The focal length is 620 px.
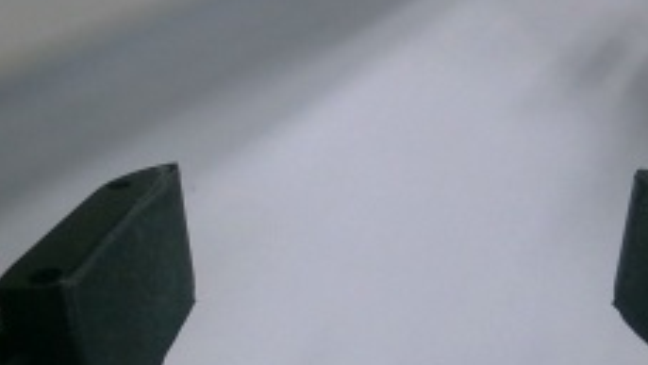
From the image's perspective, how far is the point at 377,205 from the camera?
26.2cm

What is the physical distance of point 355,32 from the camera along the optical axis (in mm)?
320

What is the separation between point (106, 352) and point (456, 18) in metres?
0.320

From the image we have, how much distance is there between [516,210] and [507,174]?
0.85 inches

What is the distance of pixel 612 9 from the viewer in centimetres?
42.9

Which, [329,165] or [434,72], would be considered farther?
[434,72]

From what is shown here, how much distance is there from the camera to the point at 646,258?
3.86 inches

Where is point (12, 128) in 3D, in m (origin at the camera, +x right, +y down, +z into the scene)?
(-0.110, -0.019, 0.226)

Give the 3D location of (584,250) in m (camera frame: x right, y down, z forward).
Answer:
(0.127, 0.033, 0.289)

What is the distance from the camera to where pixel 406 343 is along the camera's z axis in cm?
22.9

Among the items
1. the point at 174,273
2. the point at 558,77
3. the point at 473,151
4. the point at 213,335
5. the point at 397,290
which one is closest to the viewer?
the point at 174,273

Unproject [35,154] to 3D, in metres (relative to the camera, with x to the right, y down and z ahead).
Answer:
(-0.101, -0.010, 0.223)

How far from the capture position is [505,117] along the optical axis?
324 mm

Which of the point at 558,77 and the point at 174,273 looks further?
the point at 558,77

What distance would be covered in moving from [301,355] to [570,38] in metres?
0.287

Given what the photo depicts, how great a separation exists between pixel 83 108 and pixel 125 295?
0.172 meters

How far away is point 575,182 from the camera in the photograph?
0.315 m

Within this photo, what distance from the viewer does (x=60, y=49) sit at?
0.785 ft

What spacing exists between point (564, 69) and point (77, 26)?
0.886ft

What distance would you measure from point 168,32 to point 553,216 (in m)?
0.199

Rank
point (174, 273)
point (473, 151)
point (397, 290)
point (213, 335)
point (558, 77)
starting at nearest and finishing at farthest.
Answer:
point (174, 273) → point (213, 335) → point (397, 290) → point (473, 151) → point (558, 77)

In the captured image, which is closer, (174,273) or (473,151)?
(174,273)

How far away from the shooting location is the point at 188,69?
0.268 metres
